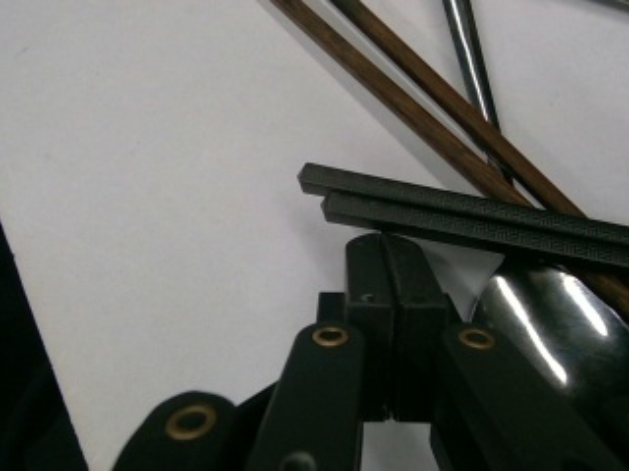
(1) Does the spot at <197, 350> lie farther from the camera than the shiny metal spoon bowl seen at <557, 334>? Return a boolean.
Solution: True
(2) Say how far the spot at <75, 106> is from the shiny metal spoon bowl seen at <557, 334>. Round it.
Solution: 17 cm.
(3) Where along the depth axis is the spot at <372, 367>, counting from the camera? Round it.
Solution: 7 cm.
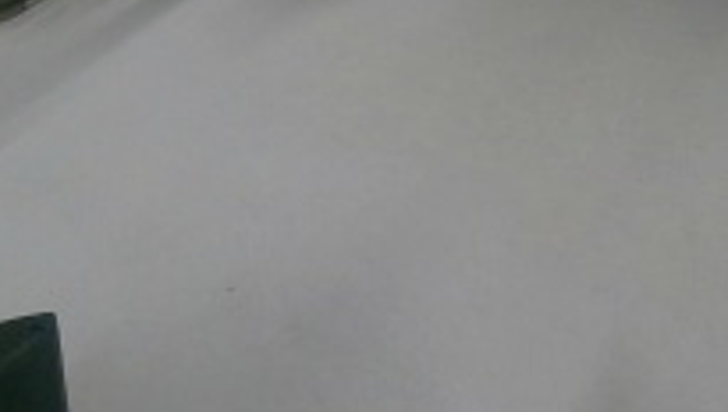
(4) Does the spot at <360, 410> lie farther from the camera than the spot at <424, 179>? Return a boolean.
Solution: False
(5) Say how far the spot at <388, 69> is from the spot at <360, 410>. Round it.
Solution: 10 cm.
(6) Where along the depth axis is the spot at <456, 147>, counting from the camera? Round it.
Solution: 19 cm.
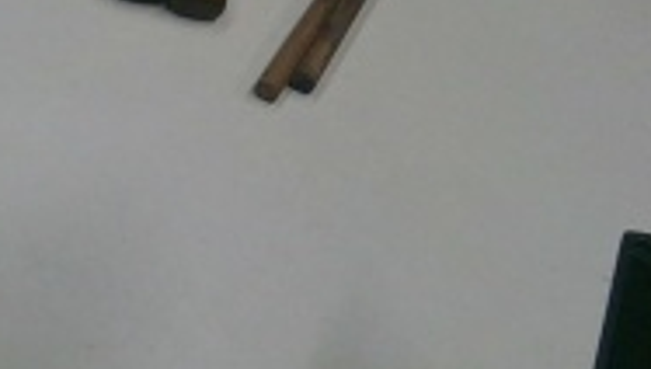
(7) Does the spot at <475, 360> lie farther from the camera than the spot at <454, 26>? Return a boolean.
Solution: False
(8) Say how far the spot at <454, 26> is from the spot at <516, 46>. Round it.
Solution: 2 cm.
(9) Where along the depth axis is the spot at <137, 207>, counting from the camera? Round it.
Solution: 17 cm.
